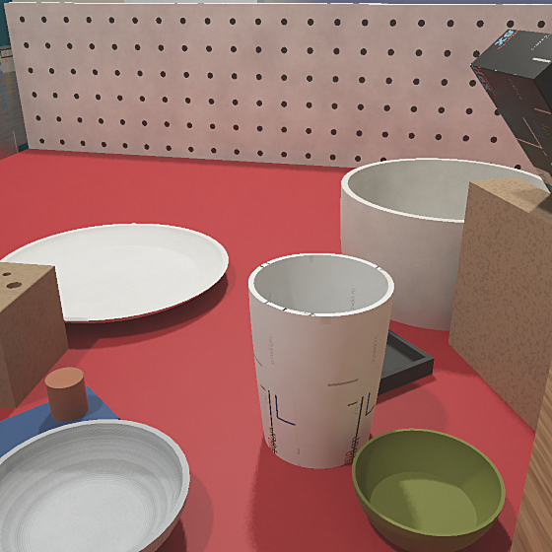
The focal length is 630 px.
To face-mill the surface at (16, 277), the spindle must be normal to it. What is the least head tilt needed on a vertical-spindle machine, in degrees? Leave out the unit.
1
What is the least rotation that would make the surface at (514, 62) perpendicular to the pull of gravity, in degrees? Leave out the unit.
41
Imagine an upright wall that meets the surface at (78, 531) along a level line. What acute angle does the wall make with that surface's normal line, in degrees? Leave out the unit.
0
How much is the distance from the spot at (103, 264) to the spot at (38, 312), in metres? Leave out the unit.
0.16
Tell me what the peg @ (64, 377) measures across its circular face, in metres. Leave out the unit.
0.02
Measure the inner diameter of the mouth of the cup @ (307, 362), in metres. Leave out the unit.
0.07
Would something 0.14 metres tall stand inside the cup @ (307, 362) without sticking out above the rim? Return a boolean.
false
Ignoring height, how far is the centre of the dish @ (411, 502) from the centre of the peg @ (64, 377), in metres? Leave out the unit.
0.19
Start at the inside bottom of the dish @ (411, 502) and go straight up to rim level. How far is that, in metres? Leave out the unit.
0.02
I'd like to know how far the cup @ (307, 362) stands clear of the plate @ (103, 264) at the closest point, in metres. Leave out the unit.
0.12
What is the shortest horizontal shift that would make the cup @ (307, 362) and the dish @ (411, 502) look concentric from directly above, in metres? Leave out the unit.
0.07
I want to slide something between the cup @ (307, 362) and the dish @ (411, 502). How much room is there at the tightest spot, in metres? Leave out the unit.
0.01
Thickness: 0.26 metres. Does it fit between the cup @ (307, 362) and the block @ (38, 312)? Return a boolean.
false
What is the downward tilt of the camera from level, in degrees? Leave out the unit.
25
